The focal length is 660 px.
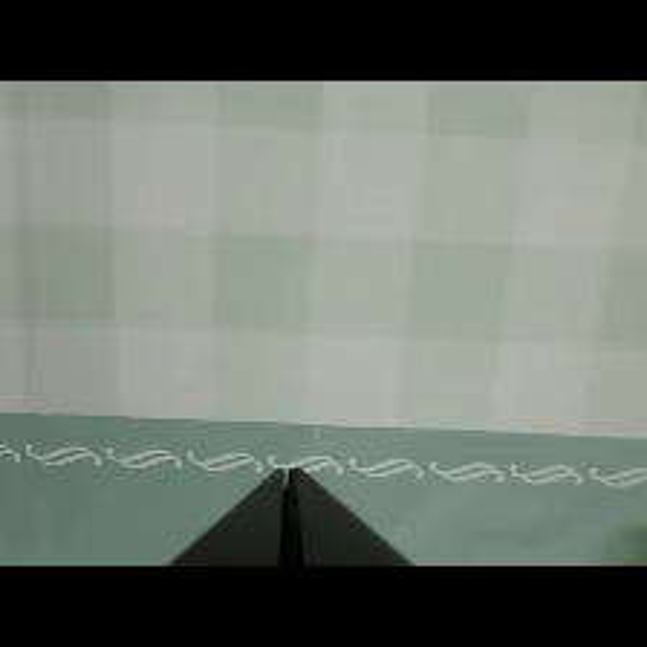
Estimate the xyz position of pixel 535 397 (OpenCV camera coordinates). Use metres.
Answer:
(0.115, 0.017, 0.299)

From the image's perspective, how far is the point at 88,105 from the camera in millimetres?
265

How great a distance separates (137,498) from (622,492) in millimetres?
228

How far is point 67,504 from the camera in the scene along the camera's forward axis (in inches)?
12.23

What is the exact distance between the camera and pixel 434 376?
29.7cm

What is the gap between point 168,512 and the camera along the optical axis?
1.027ft

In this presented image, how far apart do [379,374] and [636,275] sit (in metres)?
0.12

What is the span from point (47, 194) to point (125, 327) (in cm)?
6.3

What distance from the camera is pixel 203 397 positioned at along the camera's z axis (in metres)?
0.30

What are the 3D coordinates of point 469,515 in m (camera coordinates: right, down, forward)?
(0.089, 0.074, 0.313)

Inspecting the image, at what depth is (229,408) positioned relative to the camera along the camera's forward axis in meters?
0.30

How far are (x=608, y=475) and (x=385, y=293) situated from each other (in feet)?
0.45

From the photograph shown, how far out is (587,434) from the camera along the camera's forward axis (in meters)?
0.30

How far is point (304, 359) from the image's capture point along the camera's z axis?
29.5 cm

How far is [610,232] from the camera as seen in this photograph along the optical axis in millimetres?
281

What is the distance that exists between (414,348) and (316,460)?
0.225 feet

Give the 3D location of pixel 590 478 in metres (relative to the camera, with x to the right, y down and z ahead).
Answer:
(0.145, 0.055, 0.310)

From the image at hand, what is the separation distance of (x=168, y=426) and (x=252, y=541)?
16.7cm
